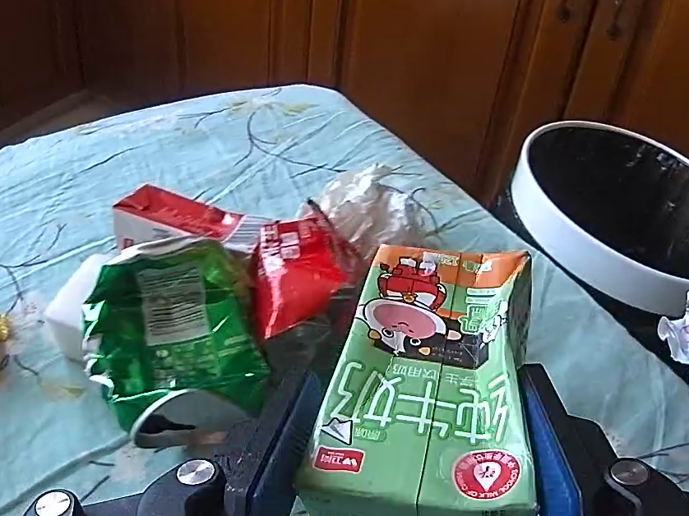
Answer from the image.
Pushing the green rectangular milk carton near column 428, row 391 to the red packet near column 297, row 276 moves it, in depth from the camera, farther
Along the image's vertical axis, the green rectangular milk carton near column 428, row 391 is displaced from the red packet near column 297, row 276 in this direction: down.
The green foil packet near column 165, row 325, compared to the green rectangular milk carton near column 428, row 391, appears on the left side in the image.
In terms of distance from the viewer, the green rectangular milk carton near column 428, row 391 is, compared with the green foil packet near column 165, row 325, closer.
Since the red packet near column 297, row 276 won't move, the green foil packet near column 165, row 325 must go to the right in the image to meet it.
